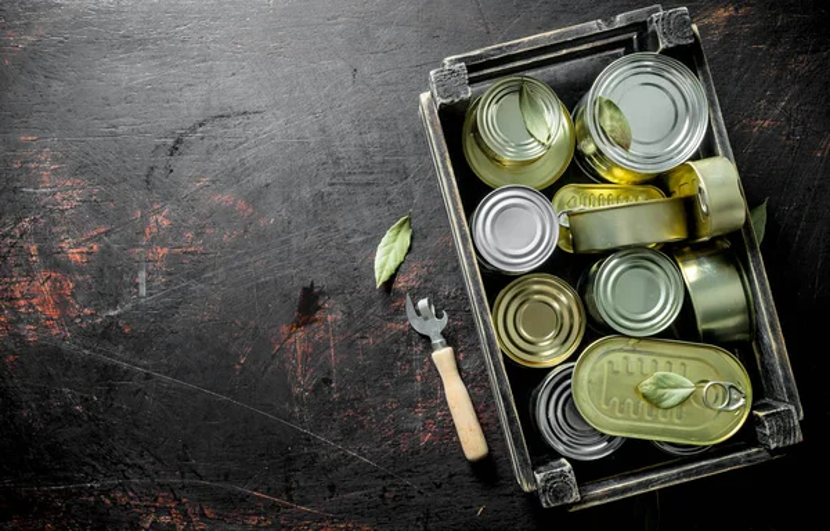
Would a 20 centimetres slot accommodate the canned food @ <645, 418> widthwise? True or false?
True
